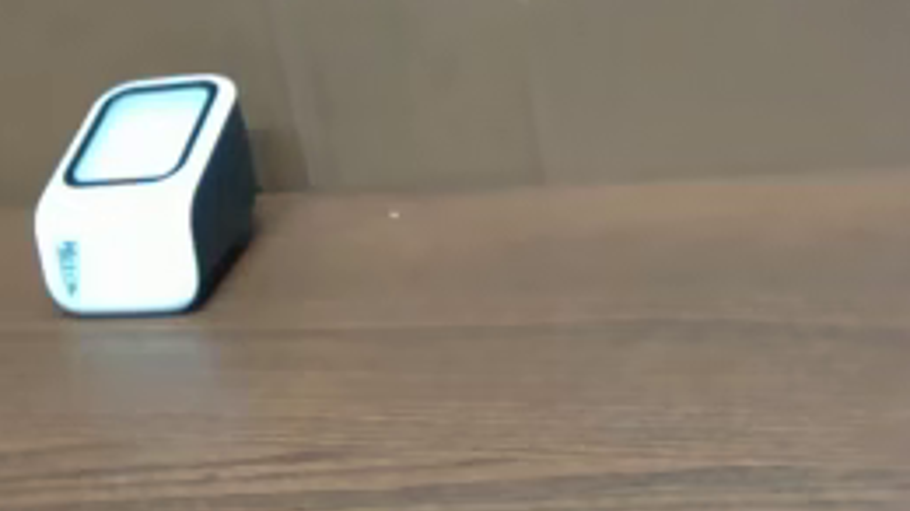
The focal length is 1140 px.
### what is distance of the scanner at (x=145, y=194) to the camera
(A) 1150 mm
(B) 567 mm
B

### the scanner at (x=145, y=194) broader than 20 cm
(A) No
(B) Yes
A

